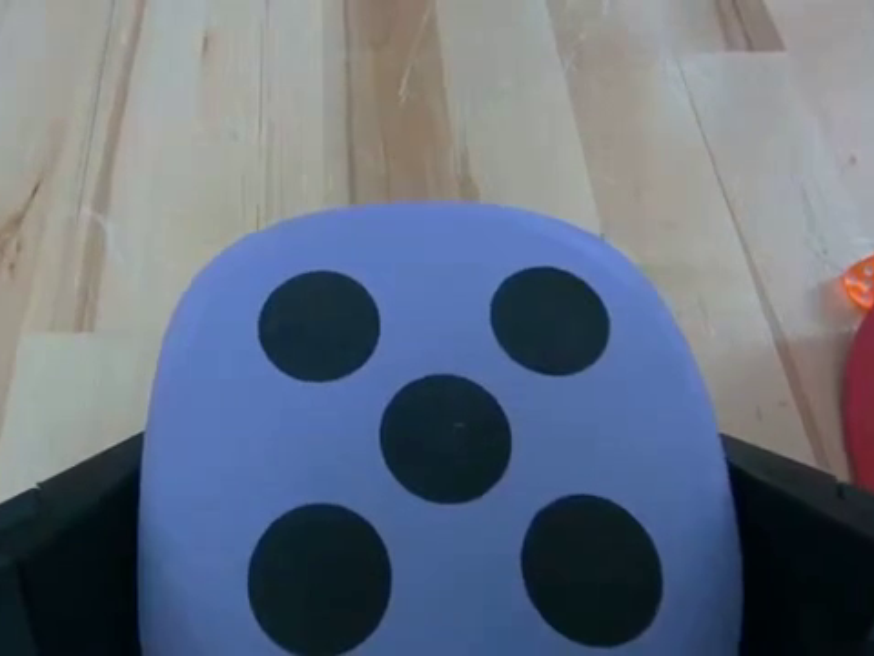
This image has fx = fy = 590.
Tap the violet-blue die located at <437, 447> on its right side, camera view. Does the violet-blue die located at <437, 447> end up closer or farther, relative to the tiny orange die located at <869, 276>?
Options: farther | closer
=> farther
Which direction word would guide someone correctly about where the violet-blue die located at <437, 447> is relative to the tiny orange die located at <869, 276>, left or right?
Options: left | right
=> left
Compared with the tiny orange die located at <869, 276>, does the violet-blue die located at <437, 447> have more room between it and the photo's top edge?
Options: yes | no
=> yes
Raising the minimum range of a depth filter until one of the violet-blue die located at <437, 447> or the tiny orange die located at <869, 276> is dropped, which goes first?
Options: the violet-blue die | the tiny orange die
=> the violet-blue die
